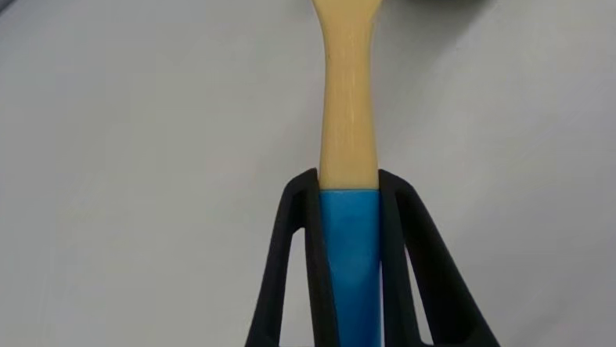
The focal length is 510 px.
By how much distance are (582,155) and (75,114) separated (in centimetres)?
24.3

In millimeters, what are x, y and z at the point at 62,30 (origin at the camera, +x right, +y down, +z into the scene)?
(-130, -75, 273)

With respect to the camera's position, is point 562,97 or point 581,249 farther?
point 562,97

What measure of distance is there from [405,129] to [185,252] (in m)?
0.116

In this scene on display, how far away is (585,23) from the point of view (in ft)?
0.789

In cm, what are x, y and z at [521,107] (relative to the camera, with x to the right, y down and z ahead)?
(9.8, -3.0, 23.2)

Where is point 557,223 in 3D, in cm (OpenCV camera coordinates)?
(10.8, 2.2, 21.6)

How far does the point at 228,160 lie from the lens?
24.1cm

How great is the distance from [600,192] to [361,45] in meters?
0.152

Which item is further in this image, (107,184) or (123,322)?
(107,184)

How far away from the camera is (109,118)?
255mm

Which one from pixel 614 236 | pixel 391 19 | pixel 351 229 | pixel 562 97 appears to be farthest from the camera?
pixel 391 19

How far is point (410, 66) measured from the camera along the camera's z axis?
24.5 centimetres

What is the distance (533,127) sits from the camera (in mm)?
229

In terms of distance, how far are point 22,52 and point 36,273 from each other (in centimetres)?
11.9

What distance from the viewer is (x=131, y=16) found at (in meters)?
0.271

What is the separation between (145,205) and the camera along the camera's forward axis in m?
0.240

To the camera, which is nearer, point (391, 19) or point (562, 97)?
point (562, 97)

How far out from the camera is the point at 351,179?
0.382 feet

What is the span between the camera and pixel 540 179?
22.2 cm

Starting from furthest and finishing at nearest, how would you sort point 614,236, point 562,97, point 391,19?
1. point 391,19
2. point 562,97
3. point 614,236

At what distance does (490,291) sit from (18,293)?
8.50 inches

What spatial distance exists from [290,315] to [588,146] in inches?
5.98
